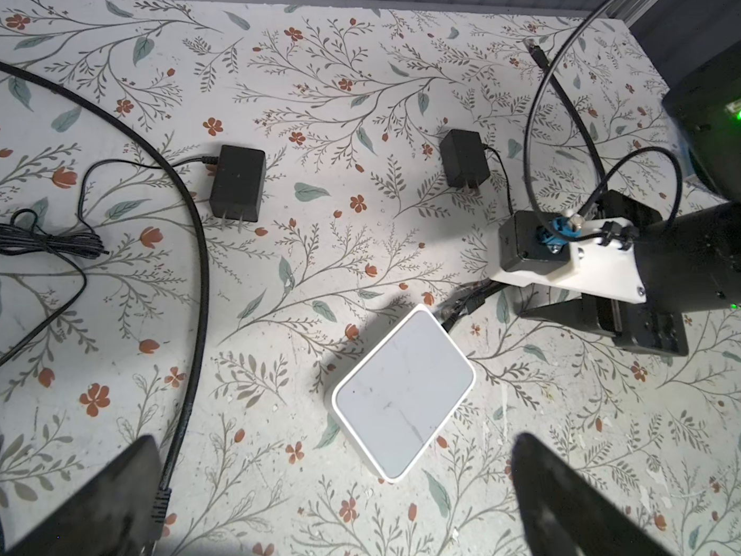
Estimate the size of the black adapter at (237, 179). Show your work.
Actual size: about 5.3 cm
Opposite edges: (232, 218), (242, 147)
Apparent size = sqrt((242 - 232)^2 + (218 - 147)^2) = 72 px
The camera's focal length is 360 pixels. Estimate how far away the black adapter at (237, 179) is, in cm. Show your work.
Distance = focal length * actual size / apparent size = 360 * 5.3 / 72 = 26.5 cm
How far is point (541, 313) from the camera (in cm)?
29.4
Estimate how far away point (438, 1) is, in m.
0.507
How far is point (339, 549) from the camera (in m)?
0.228
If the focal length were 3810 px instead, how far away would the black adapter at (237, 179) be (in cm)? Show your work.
Distance = focal length * actual size / apparent size = 3810 * 5.3 / 72 = 280.5 cm
